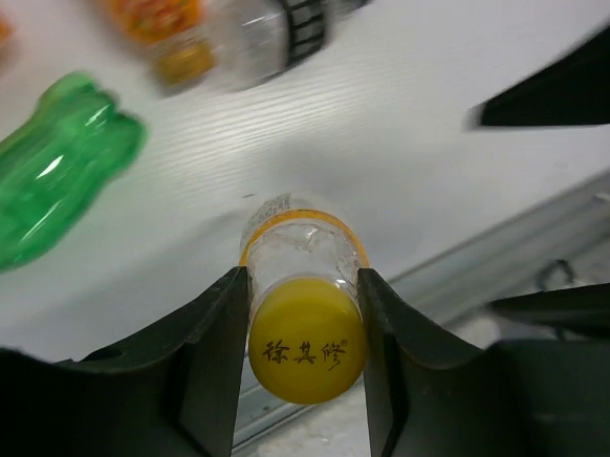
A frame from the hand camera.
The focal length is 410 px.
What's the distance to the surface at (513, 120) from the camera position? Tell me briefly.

The surface at (513, 120) sits about 19.6 cm away.

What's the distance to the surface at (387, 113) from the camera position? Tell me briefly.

The surface at (387, 113) sits about 35.9 cm away.

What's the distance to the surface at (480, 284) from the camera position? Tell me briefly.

The surface at (480, 284) sits about 41.2 cm away.

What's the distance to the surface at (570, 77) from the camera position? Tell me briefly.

The surface at (570, 77) sits about 17.0 cm away.

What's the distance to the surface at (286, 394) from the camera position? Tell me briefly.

The surface at (286, 394) sits about 12.0 cm away.

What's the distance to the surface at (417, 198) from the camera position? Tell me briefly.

The surface at (417, 198) sits about 37.7 cm away.

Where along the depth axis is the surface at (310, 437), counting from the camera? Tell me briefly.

36.0 cm.

